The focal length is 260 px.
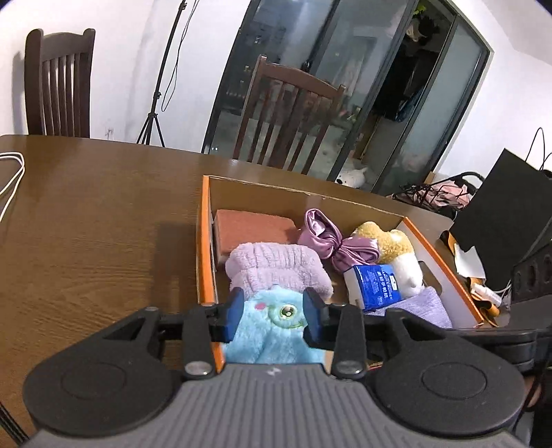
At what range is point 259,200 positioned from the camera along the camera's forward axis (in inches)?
12.22

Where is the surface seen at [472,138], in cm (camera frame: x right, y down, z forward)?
(209.0, -98.2, 199.9)

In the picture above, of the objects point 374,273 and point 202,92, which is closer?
point 374,273

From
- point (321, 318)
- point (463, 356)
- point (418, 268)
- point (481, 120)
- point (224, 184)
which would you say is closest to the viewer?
point (463, 356)

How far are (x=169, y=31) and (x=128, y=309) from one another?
66.46 inches

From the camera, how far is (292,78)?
952 millimetres

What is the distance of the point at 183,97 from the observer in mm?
1462

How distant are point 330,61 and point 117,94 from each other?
148.9 centimetres

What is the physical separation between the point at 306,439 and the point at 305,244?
0.247m

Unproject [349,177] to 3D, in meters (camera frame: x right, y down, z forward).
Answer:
(0.767, -0.554, 2.552)

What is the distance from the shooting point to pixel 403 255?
1.096ft

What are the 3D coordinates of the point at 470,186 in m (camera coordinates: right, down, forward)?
(1.550, -0.354, 1.589)

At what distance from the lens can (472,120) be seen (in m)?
1.929

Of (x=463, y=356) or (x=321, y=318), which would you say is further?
(x=321, y=318)

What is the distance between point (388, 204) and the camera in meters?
0.620

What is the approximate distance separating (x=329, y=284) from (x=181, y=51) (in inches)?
65.88

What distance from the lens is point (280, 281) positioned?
9.13 inches

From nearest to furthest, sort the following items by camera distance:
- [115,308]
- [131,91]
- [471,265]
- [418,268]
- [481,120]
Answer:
[115,308] < [418,268] < [471,265] < [131,91] < [481,120]

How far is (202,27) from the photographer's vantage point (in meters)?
1.181

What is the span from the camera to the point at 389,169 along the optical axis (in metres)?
2.355

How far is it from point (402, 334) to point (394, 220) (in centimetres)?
36.0

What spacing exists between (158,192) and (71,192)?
0.131 metres

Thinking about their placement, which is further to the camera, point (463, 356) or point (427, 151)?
point (427, 151)
